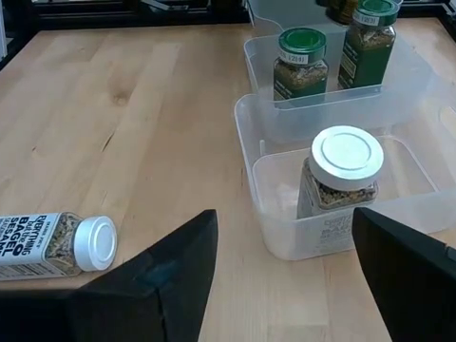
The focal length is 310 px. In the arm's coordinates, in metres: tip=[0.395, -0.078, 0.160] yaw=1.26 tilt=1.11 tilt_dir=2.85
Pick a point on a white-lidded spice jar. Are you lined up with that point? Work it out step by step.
White-lidded spice jar: pixel (34, 246)
Where the gripper would land if lowered vertically: below the image
Offset right in the image ≈ -0.192 m
Offset up in the image ≈ 0.058 m
Image right, in the arm's axes = (cos(yaw), sin(yaw)) = (cos(1.26), sin(1.26)) = (0.306, 0.952)
Image up, in the arm's axes = (-sin(yaw), cos(yaw)) = (-0.952, 0.306)
Move = offset right × image right + offset up × image up = -0.192 × (0.306, 0.952) + 0.058 × (-0.952, 0.306) = (-0.114, -0.165) m
Goal = tip + move = (0.395, -0.078) + (-0.114, -0.165) = (0.281, -0.243) m
Length of the move = √((-0.114)² + (-0.165)²) = 0.201 m
Lined up (within 0.02 m)? 0.201 ≥ 0.02, so no
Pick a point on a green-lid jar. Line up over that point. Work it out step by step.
Green-lid jar: pixel (300, 66)
Where the gripper would land if lowered vertically: below the image
Offset right in the image ≈ 0.025 m
Offset up in the image ≈ 0.213 m
Image right, in the arm's axes = (cos(yaw), sin(yaw)) = (cos(1.26), sin(1.26)) = (0.306, 0.952)
Image up, in the arm's axes = (-sin(yaw), cos(yaw)) = (-0.952, 0.306)
Move = offset right × image right + offset up × image up = 0.025 × (0.306, 0.952) + 0.213 × (-0.952, 0.306) = (-0.195, 0.089) m
Goal = tip + move = (0.395, -0.078) + (-0.195, 0.089) = (0.200, 0.011) m
Length of the move = √((-0.195)² + 0.089²) = 0.214 m
Already lined up (within 0.02 m)? 0.214 ≥ 0.02, so no
